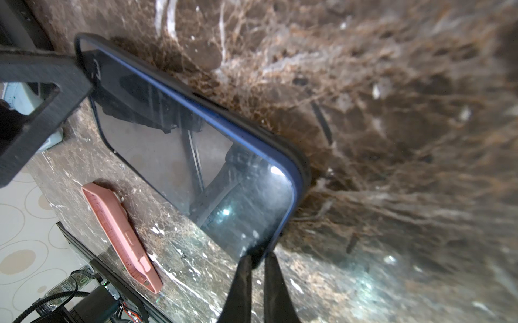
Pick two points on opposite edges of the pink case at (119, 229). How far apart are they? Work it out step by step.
Physical size ≈ 15.4 cm
Edges: (94, 183), (155, 293)
Size in the image = √((155 - 94)² + (293 - 183)²) = 126 px
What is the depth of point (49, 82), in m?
0.097
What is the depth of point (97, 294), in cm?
36.3
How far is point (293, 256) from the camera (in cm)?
9.9
